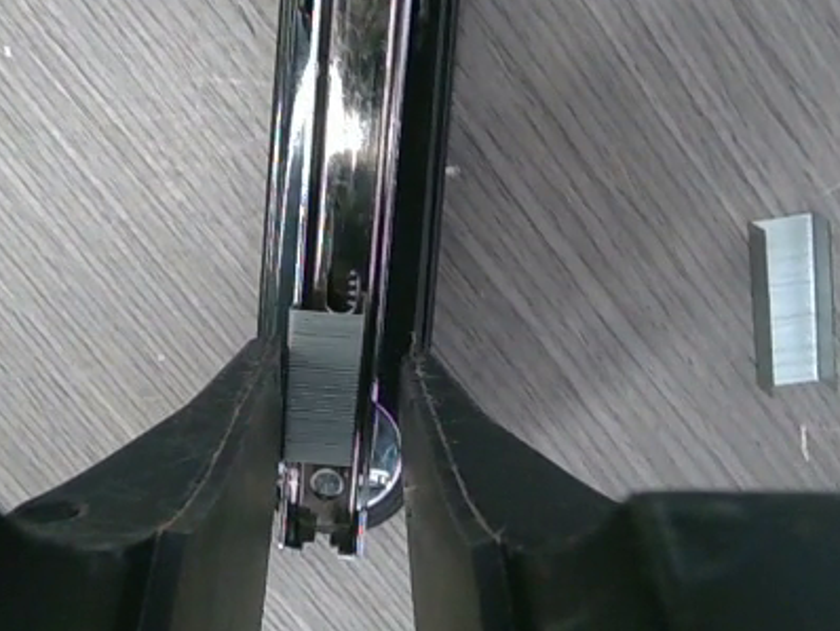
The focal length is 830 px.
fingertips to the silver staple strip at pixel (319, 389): 0.006 metres
